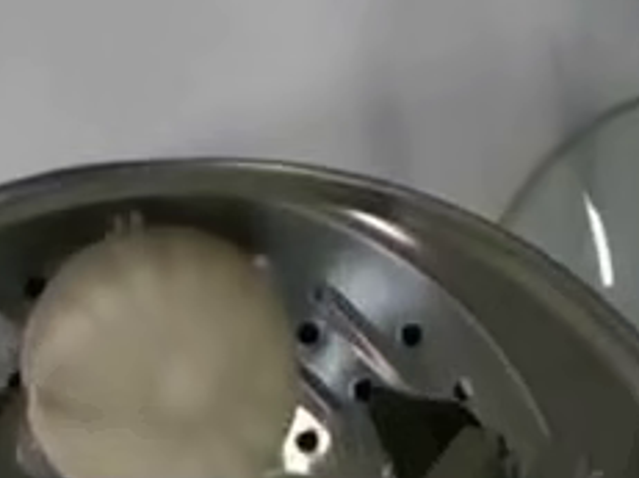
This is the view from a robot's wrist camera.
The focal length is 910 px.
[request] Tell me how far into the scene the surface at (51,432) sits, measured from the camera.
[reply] ~0.227 metres
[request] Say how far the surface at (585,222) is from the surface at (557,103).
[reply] ~0.061 metres
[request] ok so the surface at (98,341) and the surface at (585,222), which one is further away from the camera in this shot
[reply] the surface at (585,222)
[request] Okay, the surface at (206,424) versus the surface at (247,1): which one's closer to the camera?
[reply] the surface at (206,424)
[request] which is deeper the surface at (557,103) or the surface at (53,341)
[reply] the surface at (557,103)
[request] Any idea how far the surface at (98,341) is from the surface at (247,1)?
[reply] ~0.236 metres
